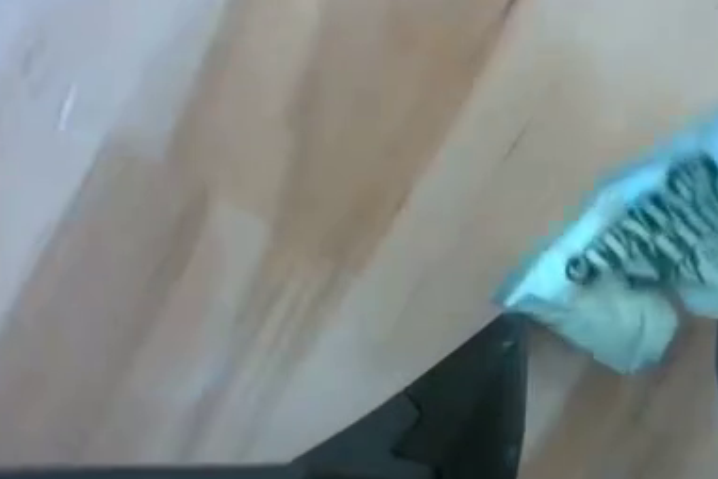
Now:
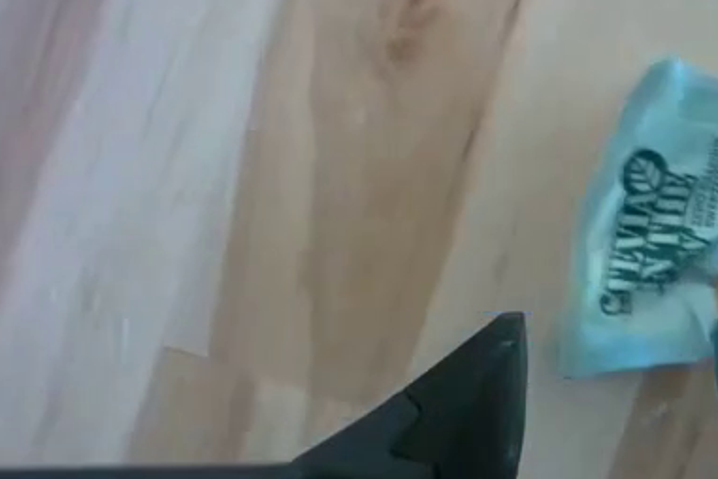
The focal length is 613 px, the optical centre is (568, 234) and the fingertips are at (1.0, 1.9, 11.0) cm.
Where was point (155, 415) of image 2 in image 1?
[91, 206]
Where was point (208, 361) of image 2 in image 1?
[161, 165]
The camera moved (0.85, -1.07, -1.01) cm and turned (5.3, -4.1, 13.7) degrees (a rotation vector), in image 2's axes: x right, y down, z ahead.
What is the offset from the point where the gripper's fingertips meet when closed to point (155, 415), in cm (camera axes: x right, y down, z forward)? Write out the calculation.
Same point in image 1: (91, 206)
Lens distortion: small
Without the rotation = (91, 206) rotated by (-5.3, 4.1, -13.7) degrees = (167, 366)
Disparity in y = 366 - 415 = -49 px
Pixels from centre = 366 - 234 = 132 px
Depth = (focal length * move down - pixels from centre * move ahead) / disparity = (613 * (-1.07) - 132 * (-1.01)) / (-49) = (-655.91 - (-133.32)) / (-49) = -522.59 / (-49) = 10.7 cm
Right of the camera = (x - centre x) * depth / focal length = (155 - 568) * 10.7 / 613 = -7.2 cm
Down from the camera = (y - centre y) * depth / focal length = (415 - 234) * 10.7 / 613 = 3.2 cm
From the fingertips = (right, down, depth) - fingertips = (-7.2, 3.2, 10.7) - (1.0, 1.9, 11.0) = (-8.2, 1.3, -0.3) cm
Between the fingers? no
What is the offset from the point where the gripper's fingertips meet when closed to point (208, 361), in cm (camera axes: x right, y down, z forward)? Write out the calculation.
Same point in image 1: (161, 165)
Lens distortion: small
Without the rotation = (161, 165) rotated by (-5.3, 4.1, -13.7) degrees = (223, 312)
Disparity in y = 312 - 361 = -49 px
Pixels from centre = 312 - 234 = 78 px
Depth = (focal length * move down - pixels from centre * move ahead) / disparity = (613 * (-1.07) - 78 * (-1.01)) / (-49) = (-655.91 - (-78.78)) / (-49) = -577.13 / (-49) = 11.8 cm
Right of the camera = (x - centre x) * depth / focal length = (208 - 568) * 11.8 / 613 = -6.9 cm
Down from the camera = (y - centre y) * depth / focal length = (361 - 234) * 11.8 / 613 = 2.4 cm
From the fingertips = (right, down, depth) - fingertips = (-6.9, 2.4, 11.8) - (1.0, 1.9, 11.0) = (-7.9, 0.5, 0.8) cm
Between the fingers? no
